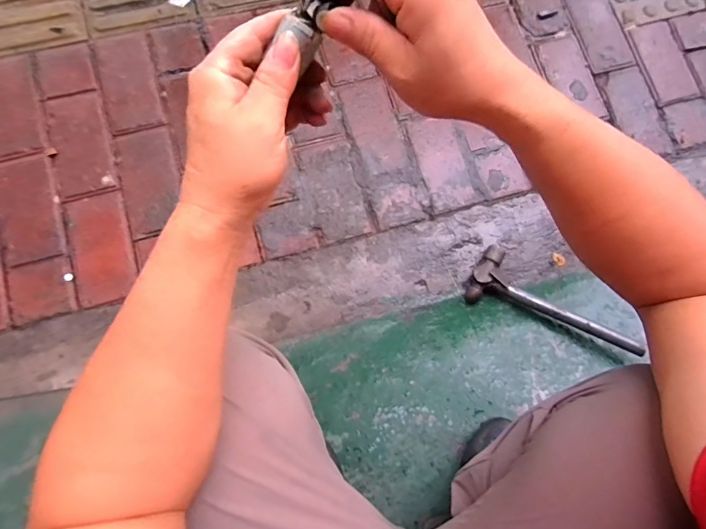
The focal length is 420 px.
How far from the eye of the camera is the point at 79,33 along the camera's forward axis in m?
0.998

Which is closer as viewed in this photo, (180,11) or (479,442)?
(479,442)

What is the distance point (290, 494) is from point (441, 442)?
1.342 ft

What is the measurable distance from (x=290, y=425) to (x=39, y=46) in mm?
1078

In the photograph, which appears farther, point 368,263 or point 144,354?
point 368,263

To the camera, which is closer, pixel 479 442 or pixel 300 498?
pixel 300 498

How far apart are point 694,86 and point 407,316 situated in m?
0.894

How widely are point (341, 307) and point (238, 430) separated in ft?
1.610

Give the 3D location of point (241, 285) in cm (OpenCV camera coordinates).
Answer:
(-21.8, 4.2, 86.9)

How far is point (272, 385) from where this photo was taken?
0.393m

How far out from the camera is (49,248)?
0.905m

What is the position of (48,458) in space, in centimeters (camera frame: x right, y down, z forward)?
(-18.4, 11.9, 27.9)

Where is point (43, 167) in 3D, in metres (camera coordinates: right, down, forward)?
(-0.627, -0.199, 0.937)

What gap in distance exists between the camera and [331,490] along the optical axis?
37.9 cm

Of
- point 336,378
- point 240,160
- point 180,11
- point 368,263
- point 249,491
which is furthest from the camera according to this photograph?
point 180,11

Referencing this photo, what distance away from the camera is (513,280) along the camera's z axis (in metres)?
0.831

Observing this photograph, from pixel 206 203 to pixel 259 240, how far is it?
0.613m

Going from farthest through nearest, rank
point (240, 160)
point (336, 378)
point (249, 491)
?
point (336, 378), point (249, 491), point (240, 160)

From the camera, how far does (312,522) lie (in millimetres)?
358

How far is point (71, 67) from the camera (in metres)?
0.985

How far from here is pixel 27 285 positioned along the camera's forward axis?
34.98 inches

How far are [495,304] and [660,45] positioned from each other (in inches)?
30.32

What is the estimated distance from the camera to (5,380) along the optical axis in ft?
2.755
